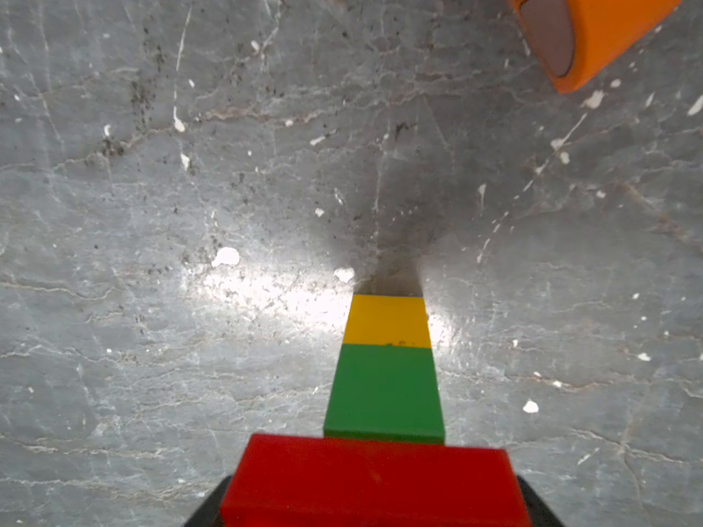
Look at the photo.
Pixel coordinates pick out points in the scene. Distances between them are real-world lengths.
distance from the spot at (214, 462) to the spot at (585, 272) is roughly 8.0 in
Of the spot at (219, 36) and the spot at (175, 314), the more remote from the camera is the spot at (175, 314).
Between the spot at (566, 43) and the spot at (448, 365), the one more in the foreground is the spot at (566, 43).
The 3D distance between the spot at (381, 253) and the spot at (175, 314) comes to 3.7 in.
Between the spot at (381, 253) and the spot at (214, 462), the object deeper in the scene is the spot at (214, 462).
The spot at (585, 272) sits 5.8 in from the camera.
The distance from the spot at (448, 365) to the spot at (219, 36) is 5.9 in.
